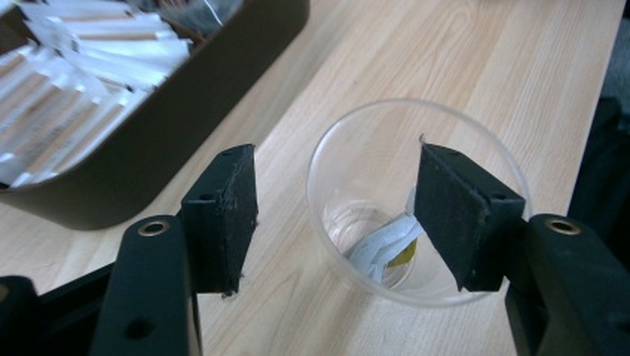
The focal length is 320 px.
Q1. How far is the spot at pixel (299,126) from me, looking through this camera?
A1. 21.9 cm

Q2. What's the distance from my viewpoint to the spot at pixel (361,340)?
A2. 16.5 cm

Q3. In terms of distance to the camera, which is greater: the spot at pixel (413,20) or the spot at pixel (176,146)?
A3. the spot at pixel (413,20)

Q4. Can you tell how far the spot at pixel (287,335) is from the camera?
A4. 16.6 cm

